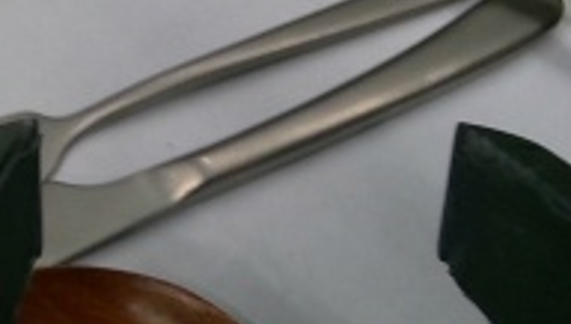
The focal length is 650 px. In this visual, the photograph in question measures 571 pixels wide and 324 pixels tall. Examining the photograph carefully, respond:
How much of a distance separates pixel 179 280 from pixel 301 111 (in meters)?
0.05

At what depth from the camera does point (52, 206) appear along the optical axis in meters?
0.14

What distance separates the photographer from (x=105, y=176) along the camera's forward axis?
0.15m

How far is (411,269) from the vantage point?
5.60 inches

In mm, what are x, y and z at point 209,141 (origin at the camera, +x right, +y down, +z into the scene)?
(-19, -5, 156)

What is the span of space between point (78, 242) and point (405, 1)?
0.10m

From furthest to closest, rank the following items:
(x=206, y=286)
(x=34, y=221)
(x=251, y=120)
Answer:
(x=251, y=120), (x=206, y=286), (x=34, y=221)

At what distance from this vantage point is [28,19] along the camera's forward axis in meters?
0.17

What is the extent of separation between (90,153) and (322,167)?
0.06 m

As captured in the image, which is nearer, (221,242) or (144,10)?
(221,242)

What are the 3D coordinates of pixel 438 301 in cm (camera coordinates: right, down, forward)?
(3.0, 2.8, 13.9)

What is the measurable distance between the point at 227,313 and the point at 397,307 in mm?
34

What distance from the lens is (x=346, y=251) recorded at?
5.65 inches

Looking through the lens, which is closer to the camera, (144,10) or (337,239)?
(337,239)

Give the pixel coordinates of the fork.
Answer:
[144,90]

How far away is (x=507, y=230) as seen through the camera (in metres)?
0.09

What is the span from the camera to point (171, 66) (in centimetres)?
16.6

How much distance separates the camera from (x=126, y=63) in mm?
166
